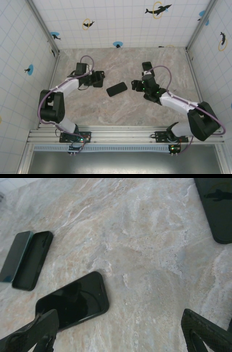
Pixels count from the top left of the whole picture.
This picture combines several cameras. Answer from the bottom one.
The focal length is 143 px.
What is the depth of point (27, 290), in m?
0.306
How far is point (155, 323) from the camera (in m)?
0.187
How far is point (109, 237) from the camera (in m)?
0.276
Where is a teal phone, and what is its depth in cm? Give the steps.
Location: (14, 256)
Edge pixels: (3, 282), (25, 231)
Apparent size = √((25 - 3)² + (282 - 231)²) = 56 px
Physical size ≈ 14.4 cm
Distance = focal length · physical size / apparent size = 143 · 14.4 / 56 = 36.8 cm
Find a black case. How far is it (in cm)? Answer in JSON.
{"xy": [33, 259], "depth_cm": 34.0}
